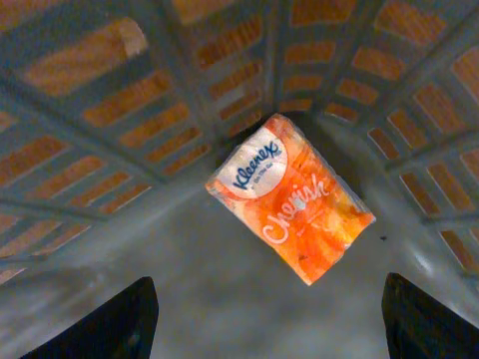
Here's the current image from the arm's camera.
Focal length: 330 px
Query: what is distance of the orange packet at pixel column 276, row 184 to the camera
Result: 157 mm.
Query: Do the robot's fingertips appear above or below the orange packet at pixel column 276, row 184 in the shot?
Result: Below.
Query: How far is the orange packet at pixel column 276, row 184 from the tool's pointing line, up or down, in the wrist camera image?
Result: 1 mm up.
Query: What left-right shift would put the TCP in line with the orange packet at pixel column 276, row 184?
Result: 3 mm right.
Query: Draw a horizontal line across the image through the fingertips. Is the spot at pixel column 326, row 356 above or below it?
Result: Below.
